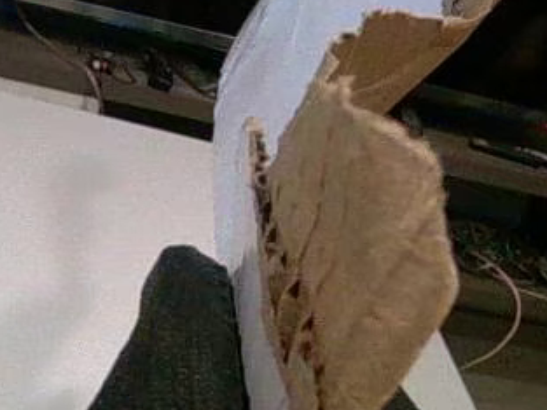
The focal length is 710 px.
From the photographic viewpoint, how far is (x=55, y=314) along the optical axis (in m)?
0.325

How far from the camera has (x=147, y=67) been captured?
1176 millimetres

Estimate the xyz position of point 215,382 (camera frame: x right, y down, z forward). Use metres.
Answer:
(-0.005, 0.017, 0.065)

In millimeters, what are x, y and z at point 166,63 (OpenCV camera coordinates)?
(-184, -242, 1201)

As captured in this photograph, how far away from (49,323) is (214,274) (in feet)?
0.855

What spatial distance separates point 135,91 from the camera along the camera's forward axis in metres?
1.105

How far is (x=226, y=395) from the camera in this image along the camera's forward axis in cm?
6.5

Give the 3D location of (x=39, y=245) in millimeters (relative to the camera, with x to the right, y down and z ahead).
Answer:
(-130, 22, 378)

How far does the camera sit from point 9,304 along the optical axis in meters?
0.323

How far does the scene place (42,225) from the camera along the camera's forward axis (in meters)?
0.400

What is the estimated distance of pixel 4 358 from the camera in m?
0.286

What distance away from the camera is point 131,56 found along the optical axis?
120.0 centimetres

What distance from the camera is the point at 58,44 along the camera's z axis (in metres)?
1.160
